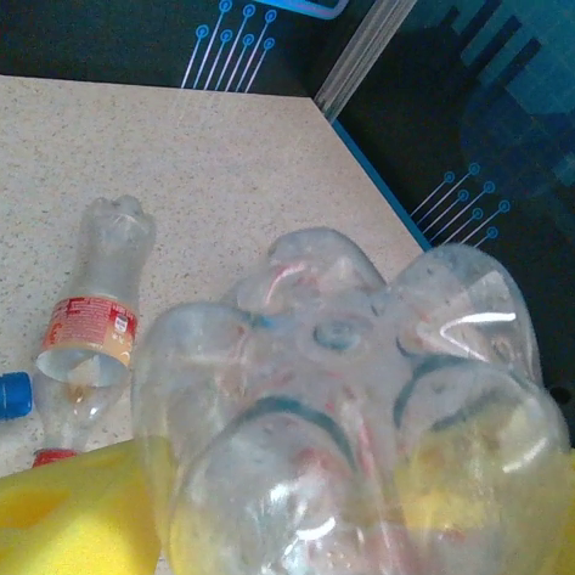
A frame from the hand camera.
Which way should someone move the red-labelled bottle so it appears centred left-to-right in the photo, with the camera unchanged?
Right
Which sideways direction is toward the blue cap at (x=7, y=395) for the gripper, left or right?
Left
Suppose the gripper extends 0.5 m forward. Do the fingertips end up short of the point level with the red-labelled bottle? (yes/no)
No
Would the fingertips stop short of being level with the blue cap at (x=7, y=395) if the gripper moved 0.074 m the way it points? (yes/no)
Yes
